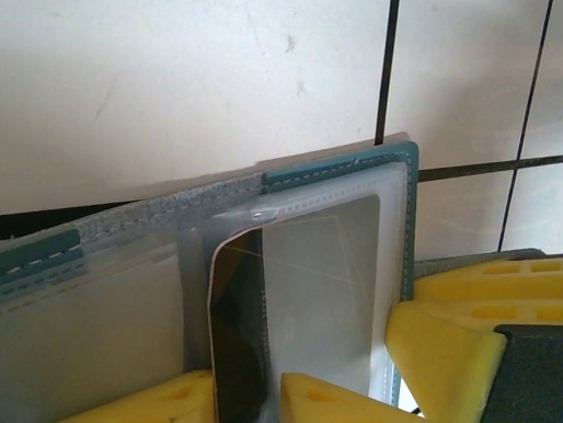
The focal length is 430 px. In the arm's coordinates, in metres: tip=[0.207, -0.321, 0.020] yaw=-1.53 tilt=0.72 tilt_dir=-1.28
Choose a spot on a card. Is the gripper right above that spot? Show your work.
Card: at (237, 343)
Going straight down, the gripper lands at: (239, 384)
Offset right in the picture ≈ 0.000 m
Offset up in the picture ≈ 0.009 m
Picture right, in the arm's axes = (cos(yaw), sin(yaw)) = (cos(-1.53), sin(-1.53)) = (0.041, -0.999)
Picture up, in the arm's axes = (-sin(yaw), cos(yaw)) = (0.999, 0.041)
Move = offset right × picture right + offset up × picture up = 0.000 × (0.041, -0.999) + 0.009 × (0.999, 0.041) = (0.009, 0.000) m
Target = tip + move = (0.207, -0.321) + (0.009, 0.000) = (0.216, -0.321) m
Distance to move = √(0.009² + 0.000²) = 0.009 m
Lined up (within 0.02 m)? 0.009 < 0.02, so yes
